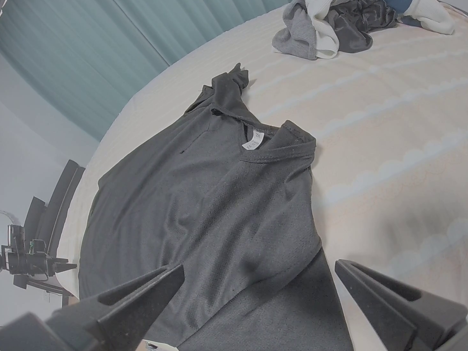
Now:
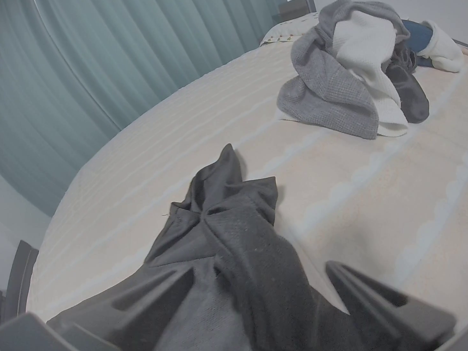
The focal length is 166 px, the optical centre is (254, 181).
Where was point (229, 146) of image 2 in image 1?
[239, 63]
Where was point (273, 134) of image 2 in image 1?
[265, 59]
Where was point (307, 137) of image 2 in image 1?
[280, 59]
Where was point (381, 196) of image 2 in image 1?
[295, 80]
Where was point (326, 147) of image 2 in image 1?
[285, 63]
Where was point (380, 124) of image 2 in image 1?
[318, 51]
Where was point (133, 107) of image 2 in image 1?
[181, 46]
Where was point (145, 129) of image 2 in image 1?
[192, 62]
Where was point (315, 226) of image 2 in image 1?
[259, 90]
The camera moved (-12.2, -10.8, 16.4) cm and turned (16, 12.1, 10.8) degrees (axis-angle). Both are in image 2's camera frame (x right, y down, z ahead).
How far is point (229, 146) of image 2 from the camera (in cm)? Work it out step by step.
In image 1: (239, 63)
Lens distortion: too large to triangulate
Depth ≈ 21.1 cm
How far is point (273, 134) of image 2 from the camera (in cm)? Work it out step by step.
In image 1: (265, 59)
Lens distortion: too large to triangulate
Depth ≈ 22.3 cm
